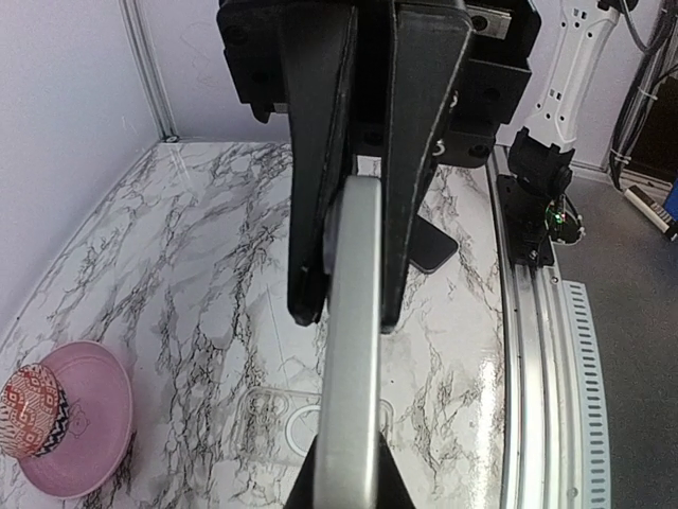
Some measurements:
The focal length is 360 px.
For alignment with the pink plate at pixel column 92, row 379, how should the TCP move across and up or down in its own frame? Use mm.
Move the gripper 312 mm to the left and 188 mm down.

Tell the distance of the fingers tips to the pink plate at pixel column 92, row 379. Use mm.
Close to 413 mm.

